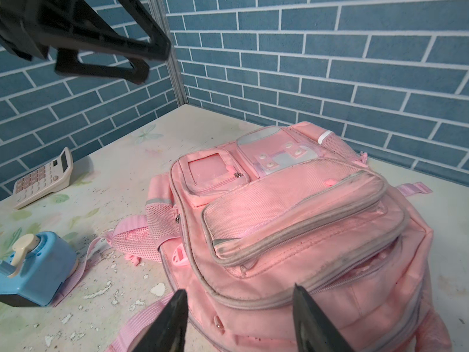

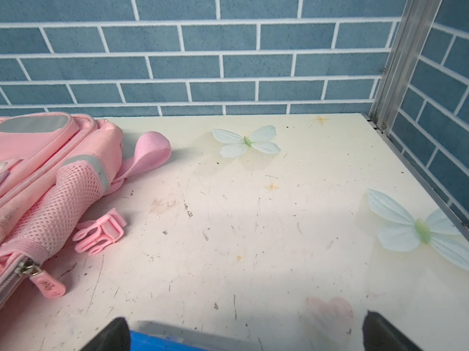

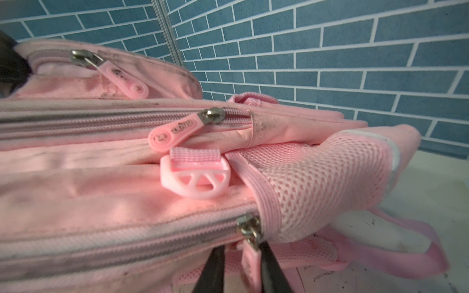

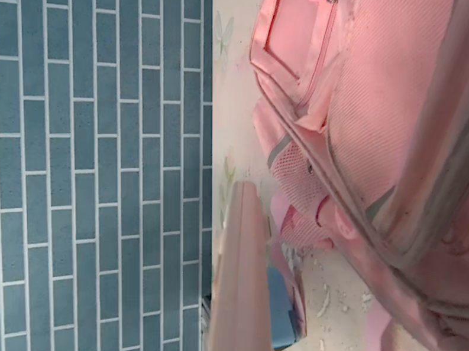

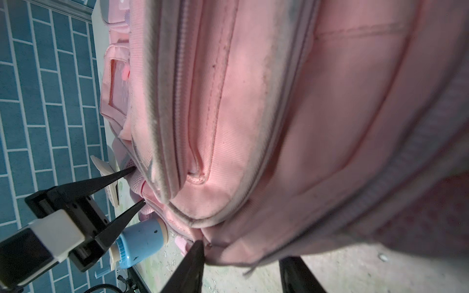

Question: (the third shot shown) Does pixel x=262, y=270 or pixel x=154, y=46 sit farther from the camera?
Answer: Pixel x=154, y=46

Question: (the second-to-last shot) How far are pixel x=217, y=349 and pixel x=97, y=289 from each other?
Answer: 79.3 cm

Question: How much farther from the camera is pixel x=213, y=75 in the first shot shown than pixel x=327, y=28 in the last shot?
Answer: 61.5 cm

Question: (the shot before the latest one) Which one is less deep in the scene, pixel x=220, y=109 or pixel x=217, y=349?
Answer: Pixel x=217, y=349

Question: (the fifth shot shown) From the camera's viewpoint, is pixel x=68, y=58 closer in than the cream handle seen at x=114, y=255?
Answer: No

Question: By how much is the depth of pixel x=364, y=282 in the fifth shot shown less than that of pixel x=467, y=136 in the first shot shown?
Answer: 24.4 cm

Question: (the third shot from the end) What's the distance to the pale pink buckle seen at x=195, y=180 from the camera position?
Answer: 7.3 cm

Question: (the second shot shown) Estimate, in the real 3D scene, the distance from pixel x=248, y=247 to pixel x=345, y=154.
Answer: 20.7 cm

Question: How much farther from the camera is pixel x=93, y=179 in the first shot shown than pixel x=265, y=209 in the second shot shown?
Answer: 24.1 cm

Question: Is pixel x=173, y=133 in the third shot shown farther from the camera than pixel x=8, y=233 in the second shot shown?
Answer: No

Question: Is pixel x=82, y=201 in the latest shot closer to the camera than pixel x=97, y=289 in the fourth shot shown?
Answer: Yes

